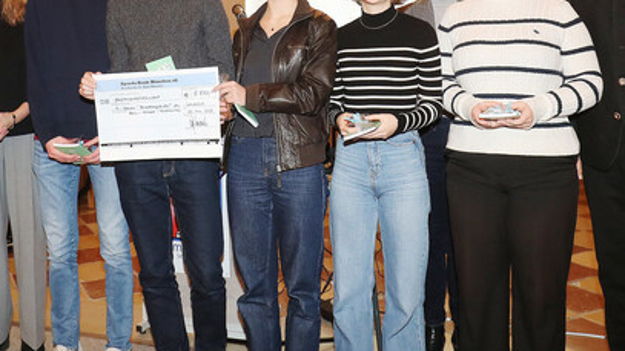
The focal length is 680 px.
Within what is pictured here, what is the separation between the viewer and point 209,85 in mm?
2433

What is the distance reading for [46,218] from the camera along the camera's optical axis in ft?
9.81

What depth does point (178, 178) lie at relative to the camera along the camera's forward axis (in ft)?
8.70

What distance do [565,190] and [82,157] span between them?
183 cm

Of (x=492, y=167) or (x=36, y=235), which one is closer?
(x=492, y=167)

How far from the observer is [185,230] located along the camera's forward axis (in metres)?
2.73

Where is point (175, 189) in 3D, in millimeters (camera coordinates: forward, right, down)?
(2678, -548, 56)

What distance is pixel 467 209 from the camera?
2565 mm

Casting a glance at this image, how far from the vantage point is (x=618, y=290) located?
9.49 ft

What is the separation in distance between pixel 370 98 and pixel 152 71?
806 mm

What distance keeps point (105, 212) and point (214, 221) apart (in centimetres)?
56

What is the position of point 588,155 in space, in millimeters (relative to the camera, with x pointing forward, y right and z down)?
(2805, 1053, -88)

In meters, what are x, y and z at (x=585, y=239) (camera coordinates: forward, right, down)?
(5.96, 2.18, 0.50)

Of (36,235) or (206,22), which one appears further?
(36,235)

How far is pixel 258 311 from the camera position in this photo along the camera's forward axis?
2.68 metres

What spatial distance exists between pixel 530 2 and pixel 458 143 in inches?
21.8

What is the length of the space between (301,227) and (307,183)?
0.17 metres

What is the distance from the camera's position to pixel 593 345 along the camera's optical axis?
152 inches

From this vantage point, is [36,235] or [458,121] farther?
[36,235]

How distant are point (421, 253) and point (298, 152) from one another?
572 millimetres

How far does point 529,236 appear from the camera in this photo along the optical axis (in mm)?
2525
